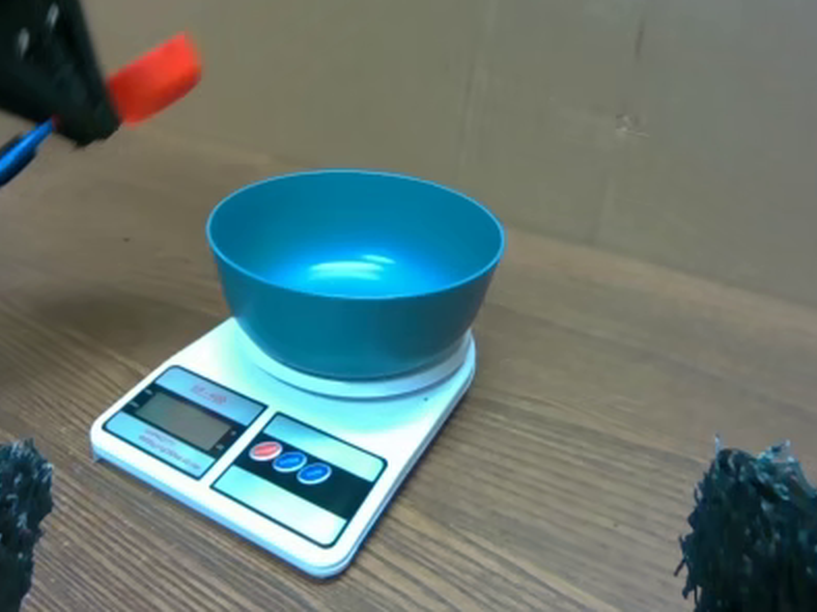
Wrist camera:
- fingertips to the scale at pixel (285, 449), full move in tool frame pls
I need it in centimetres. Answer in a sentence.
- The hand-frame displacement from the fingertips to the scale at pixel (285, 449) is 4.7 cm to the left, 16.3 cm down and 18.7 cm forward.
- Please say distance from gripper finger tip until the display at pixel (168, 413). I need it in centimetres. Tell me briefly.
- Around 28.5 cm, I'd say.
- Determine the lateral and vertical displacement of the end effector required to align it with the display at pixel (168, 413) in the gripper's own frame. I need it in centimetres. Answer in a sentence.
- The in-plane displacement from the gripper axis to the display at pixel (168, 413) amounts to 11.1 cm to the left and 15.9 cm down.
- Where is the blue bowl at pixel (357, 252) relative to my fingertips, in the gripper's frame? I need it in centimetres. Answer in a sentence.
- Move 1.6 cm to the left, 13.0 cm down and 34.3 cm forward.
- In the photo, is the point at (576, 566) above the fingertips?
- No.
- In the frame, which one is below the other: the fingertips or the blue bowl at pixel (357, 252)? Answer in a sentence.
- In the frame, the fingertips are below the blue bowl at pixel (357, 252).
